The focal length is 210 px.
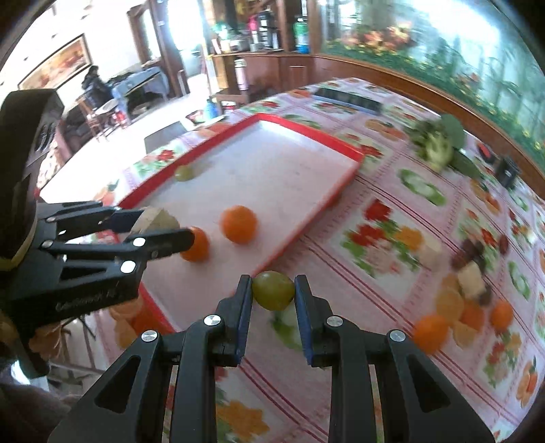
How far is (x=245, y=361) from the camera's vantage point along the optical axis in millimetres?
146

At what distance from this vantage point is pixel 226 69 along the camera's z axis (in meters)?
1.560

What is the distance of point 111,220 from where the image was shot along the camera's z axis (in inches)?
5.11

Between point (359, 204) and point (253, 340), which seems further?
point (359, 204)

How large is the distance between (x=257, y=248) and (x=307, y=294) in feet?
0.364

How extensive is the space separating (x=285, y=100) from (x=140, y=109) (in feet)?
12.420

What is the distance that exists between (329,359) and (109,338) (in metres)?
0.221

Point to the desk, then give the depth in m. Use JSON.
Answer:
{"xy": [384, 273], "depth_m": 0.180}

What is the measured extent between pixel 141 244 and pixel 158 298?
0.346ft

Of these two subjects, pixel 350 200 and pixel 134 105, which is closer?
pixel 350 200

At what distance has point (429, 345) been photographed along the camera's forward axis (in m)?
0.115

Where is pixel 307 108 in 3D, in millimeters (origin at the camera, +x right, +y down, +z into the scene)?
(77, -254, 392)

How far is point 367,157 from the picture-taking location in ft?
0.928

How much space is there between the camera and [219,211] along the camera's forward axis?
0.778ft

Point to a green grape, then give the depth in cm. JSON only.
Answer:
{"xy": [274, 290], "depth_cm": 11.1}

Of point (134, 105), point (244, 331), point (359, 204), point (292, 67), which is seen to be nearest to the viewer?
point (244, 331)

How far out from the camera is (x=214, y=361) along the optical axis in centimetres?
6.5

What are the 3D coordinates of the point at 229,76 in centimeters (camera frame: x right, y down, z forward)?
(-41.1, -148.5, 165.2)

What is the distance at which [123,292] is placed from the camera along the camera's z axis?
0.075 meters
